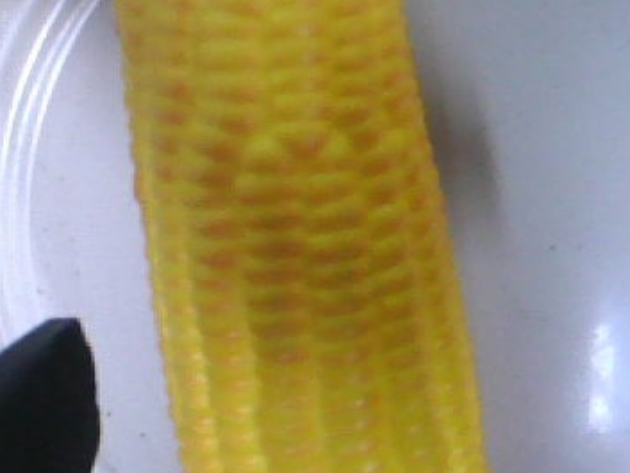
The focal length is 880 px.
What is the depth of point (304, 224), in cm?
11.3
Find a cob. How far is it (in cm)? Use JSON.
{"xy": [320, 366], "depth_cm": 11.7}
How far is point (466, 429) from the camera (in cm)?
12.7
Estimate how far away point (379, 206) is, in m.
0.12
